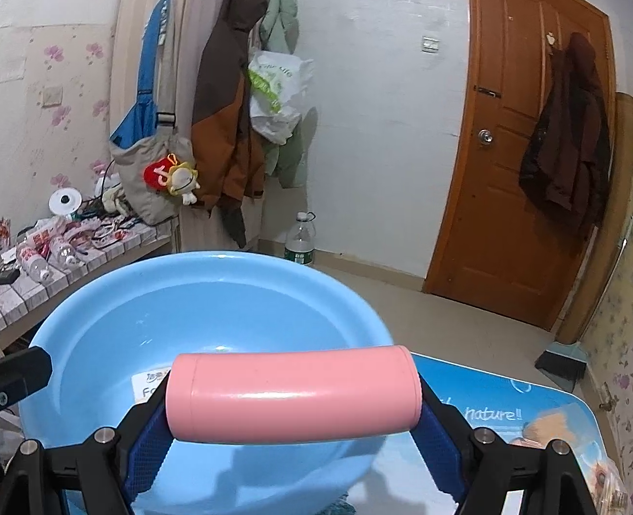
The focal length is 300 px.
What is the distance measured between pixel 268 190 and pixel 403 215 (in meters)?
0.76

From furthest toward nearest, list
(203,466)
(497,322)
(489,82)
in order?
(497,322), (489,82), (203,466)

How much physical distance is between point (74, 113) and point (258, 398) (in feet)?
4.35

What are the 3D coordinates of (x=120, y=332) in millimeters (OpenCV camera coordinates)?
(-173, 63, 217)

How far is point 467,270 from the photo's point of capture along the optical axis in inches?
57.60

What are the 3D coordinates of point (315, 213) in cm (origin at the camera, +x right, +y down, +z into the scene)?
(-0.5, -24.3, 164.4)

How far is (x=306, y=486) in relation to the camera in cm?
9.5

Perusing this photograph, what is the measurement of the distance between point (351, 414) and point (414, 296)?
5.114 feet

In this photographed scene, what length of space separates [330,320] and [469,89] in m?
1.44

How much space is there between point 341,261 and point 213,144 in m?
0.99

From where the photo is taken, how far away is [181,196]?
930 millimetres

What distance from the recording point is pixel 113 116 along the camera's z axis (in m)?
0.95

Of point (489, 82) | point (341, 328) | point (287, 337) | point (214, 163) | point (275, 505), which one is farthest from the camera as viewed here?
point (489, 82)

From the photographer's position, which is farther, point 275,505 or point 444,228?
point 444,228

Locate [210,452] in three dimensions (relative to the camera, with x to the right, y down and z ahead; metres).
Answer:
(-0.078, 0.144, 0.177)

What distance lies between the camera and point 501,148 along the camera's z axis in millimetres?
1183

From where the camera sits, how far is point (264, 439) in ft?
0.27

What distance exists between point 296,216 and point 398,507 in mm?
1595

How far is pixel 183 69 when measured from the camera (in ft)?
2.62

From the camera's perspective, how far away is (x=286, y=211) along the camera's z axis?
66.61 inches

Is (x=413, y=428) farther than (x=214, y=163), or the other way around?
(x=214, y=163)

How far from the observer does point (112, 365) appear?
203mm

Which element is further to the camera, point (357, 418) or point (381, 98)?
point (381, 98)
